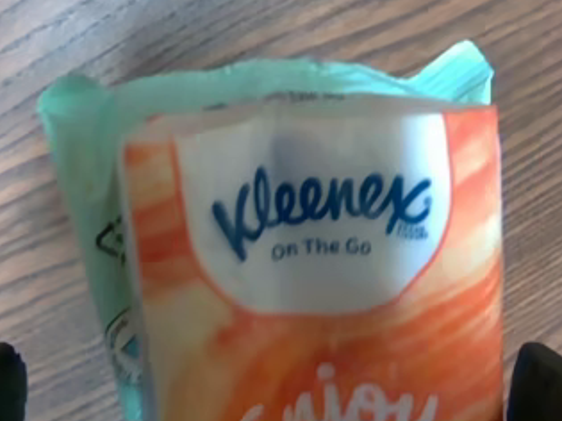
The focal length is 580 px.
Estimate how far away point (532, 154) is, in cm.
22.0
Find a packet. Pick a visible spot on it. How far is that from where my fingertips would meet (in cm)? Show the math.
Where the fingertips would meet: at (253, 376), depth: about 9.5 cm
Packet: at (314, 206), depth: about 7.6 cm
Ahead = object depth - fingertip depth = 7.6 - 9.5 = -1.9 cm
Right of the fingertips: about 0.8 cm
Down from the fingertips: about -2.9 cm
Straight-line distance = sqrt(ahead^2 + right^2 + down^2) = sqrt((-1.9)^2 + 0.8^2 + (-2.9)^2) = 3.6 cm
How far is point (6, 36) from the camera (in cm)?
18.1
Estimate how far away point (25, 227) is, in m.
0.195
